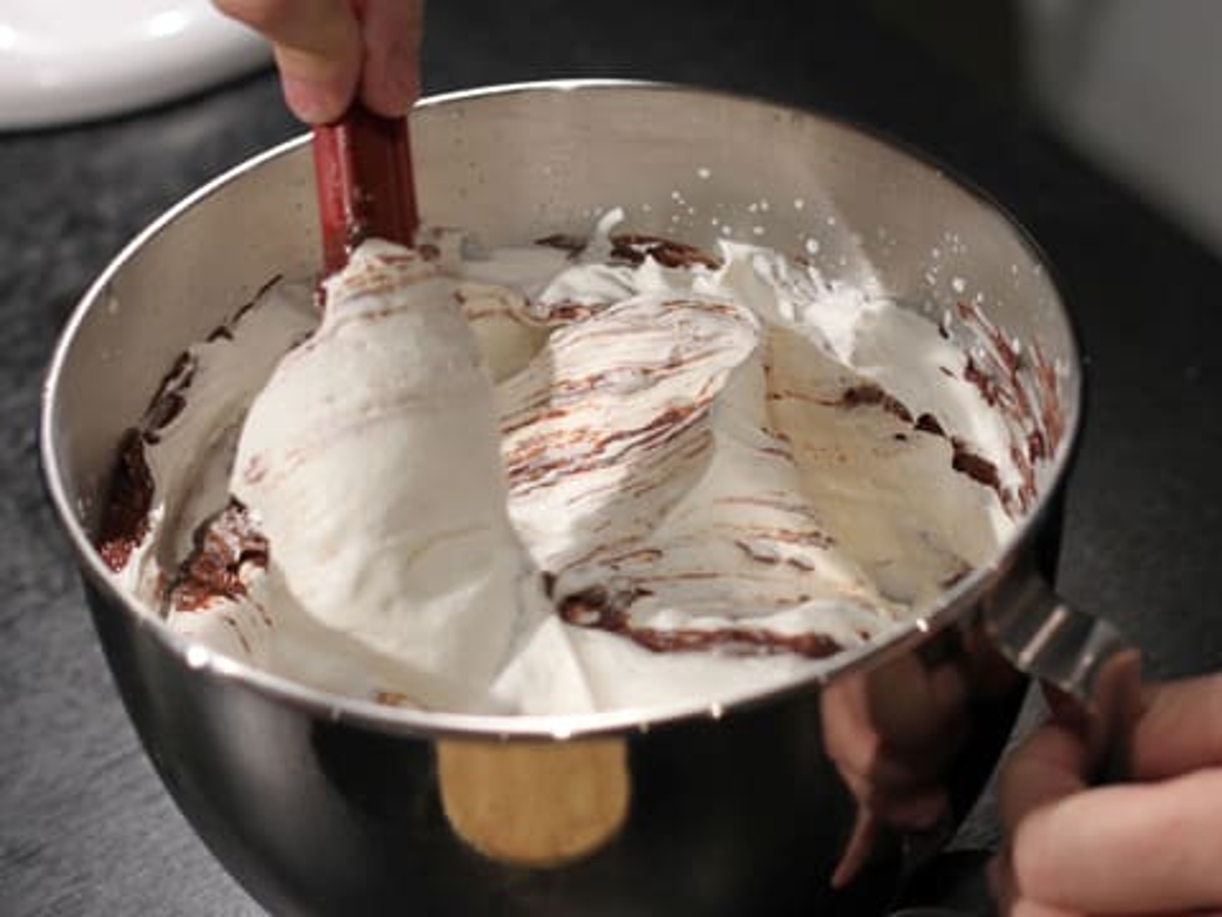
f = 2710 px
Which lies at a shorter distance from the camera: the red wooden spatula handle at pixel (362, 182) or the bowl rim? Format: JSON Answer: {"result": "bowl rim"}
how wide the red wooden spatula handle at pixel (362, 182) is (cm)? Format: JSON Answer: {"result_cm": 2.4}
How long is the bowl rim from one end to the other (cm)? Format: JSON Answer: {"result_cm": 20.0}
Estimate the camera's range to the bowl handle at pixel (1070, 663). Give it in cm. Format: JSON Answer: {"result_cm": 55.8}
